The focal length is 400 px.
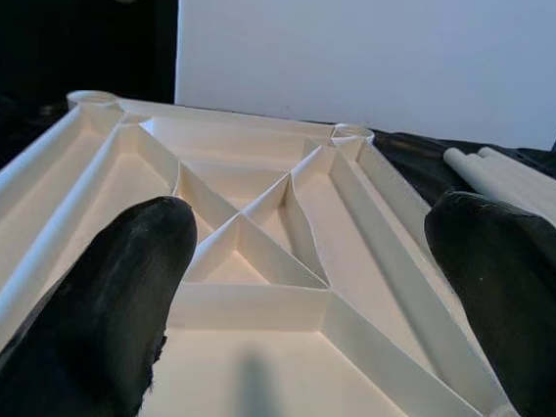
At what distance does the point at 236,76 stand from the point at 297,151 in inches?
9.91

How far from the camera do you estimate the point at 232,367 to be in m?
0.19

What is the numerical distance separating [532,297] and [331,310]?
0.17 metres

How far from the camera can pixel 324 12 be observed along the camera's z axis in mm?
622

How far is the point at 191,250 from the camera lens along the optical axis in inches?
3.84

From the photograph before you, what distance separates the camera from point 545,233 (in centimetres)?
6.9

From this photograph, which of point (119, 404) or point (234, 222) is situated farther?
point (234, 222)

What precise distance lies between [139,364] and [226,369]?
0.12 meters

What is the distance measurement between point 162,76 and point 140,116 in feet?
0.75

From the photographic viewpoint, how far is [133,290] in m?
0.07

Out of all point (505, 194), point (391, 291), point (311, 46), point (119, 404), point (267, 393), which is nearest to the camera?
point (119, 404)

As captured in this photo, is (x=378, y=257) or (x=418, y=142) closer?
(x=378, y=257)

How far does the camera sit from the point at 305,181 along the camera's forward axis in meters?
0.41

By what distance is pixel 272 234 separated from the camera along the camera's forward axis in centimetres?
31.9

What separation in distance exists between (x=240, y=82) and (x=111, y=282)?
25.01 inches

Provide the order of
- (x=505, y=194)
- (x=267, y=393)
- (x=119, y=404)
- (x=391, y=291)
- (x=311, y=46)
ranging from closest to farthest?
(x=119, y=404) < (x=267, y=393) < (x=391, y=291) < (x=505, y=194) < (x=311, y=46)

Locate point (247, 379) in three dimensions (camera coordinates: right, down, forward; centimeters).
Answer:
(-1.4, 7.9, 18.5)

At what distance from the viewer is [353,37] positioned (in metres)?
0.65

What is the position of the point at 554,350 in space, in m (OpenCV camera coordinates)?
(0.044, 0.023, 0.062)

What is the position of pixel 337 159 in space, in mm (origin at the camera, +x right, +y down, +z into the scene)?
(68, -56, 447)

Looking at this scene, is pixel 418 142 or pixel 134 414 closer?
pixel 134 414

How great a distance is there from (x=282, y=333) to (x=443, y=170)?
1.347 feet

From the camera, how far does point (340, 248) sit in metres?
0.31
